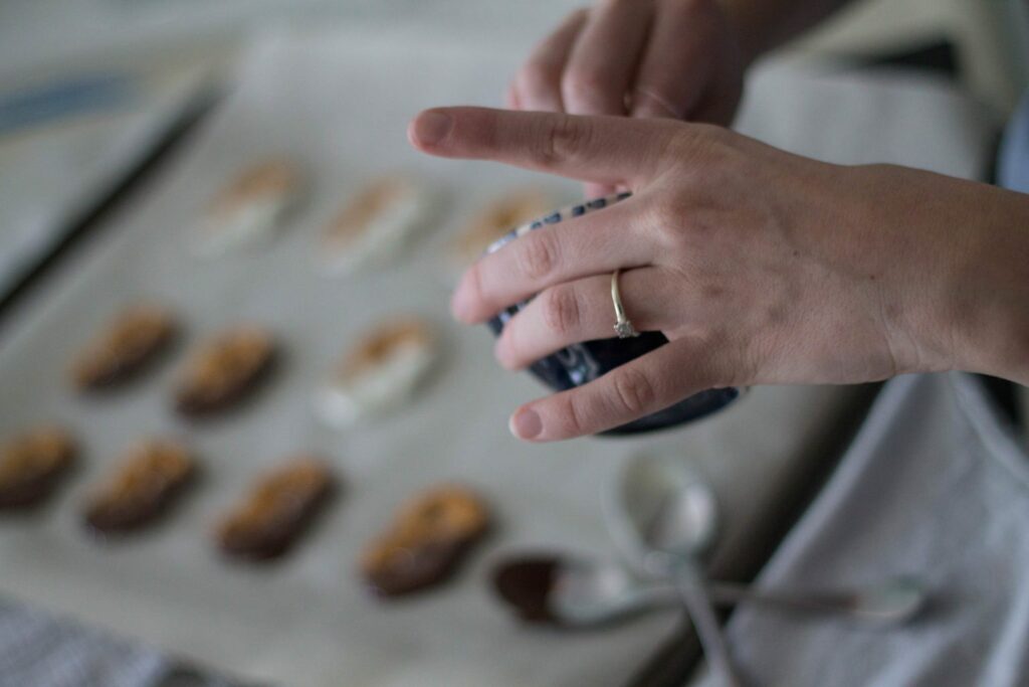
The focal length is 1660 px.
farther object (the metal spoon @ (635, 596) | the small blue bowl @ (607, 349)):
metal spoon
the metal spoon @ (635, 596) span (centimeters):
16.1
